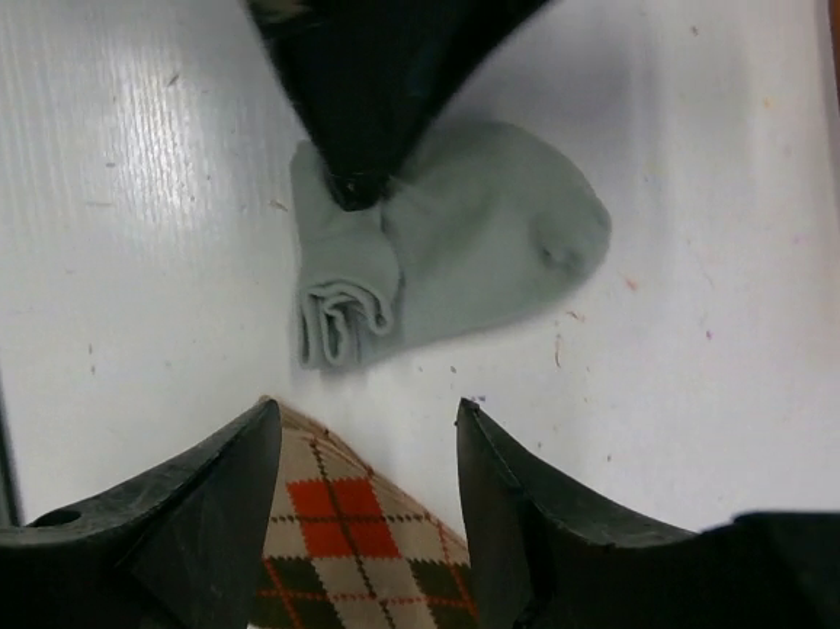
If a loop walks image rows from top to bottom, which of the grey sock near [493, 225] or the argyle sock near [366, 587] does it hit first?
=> the grey sock
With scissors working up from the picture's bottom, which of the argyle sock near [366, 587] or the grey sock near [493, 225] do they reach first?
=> the argyle sock
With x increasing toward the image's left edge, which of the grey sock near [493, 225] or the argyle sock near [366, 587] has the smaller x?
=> the grey sock
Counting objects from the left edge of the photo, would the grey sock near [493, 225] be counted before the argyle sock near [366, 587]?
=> no
